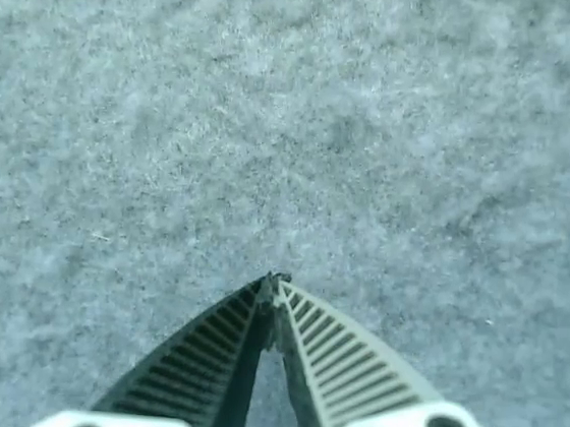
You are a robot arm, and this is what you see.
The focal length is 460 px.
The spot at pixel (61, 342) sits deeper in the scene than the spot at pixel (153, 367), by 2.2 inches.
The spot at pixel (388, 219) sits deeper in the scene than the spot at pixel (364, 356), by 1.6 inches.
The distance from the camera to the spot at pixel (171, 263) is 5.7 inches.
